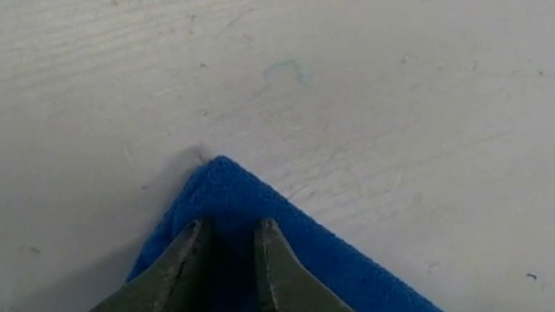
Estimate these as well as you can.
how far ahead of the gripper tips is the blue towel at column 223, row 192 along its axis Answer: 1.2cm.
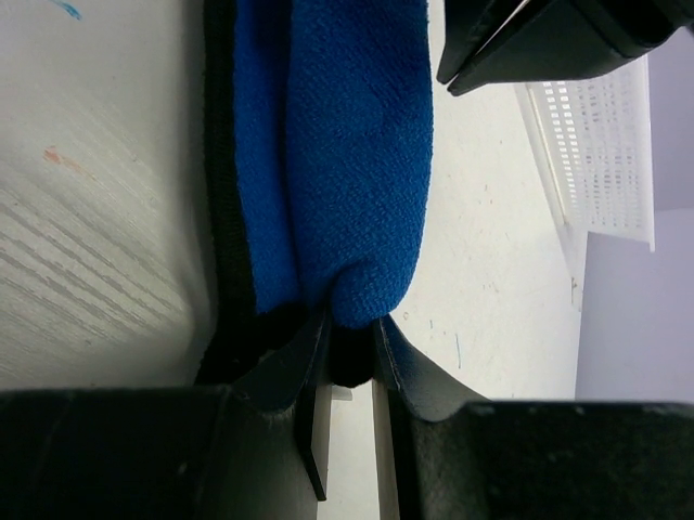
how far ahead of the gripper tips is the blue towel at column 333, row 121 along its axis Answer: 3.2cm.
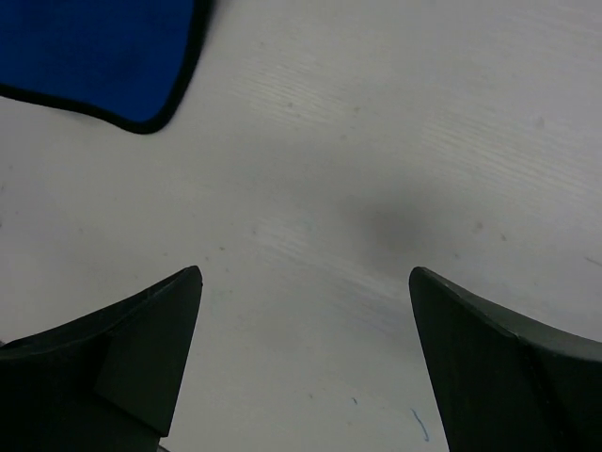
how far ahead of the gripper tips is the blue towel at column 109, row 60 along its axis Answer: 16.9cm.
